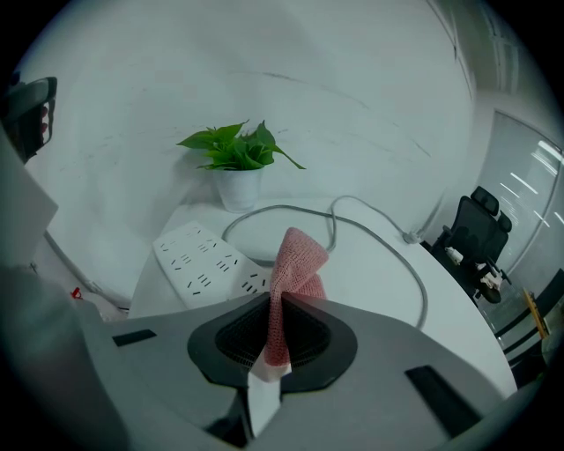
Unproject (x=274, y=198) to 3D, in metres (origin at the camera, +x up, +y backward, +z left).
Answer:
(0.076, -0.378, 0.021)

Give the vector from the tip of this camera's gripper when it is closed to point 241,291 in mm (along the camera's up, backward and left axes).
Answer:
(-14, -17, 33)

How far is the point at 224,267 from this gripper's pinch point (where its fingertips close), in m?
0.07

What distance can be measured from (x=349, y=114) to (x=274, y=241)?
422 mm

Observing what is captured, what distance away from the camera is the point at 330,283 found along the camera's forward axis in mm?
175

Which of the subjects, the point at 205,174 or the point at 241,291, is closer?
the point at 241,291

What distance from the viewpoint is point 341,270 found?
0.19m

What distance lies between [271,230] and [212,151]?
0.18 m

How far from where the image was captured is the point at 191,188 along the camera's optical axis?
29.9cm

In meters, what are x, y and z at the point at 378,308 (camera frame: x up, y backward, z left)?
(-0.116, -0.142, -0.134)

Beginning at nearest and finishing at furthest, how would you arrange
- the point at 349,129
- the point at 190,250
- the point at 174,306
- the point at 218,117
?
the point at 174,306, the point at 190,250, the point at 218,117, the point at 349,129

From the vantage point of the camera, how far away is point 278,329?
8.4 cm

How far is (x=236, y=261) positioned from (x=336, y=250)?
172mm

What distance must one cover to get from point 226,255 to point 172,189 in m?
0.28

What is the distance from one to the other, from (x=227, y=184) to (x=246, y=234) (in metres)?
0.10

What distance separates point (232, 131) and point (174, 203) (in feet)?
0.85

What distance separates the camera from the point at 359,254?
8.95 inches

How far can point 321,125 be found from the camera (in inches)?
12.07

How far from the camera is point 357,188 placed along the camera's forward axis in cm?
47.7

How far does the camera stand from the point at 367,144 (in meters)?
0.38

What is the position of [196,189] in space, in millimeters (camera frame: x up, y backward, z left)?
(92, -305, 219)

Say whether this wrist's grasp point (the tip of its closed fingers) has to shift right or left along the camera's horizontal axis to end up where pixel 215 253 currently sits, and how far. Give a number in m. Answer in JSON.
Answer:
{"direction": "left", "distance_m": 0.077}

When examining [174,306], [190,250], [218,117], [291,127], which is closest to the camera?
[174,306]

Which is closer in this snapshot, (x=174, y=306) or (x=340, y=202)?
(x=174, y=306)

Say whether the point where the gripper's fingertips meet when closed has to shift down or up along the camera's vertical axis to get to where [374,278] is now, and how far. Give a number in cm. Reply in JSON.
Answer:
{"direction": "down", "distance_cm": 3.5}

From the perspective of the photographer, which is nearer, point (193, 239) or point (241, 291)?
point (241, 291)

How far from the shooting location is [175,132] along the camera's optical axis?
216 millimetres
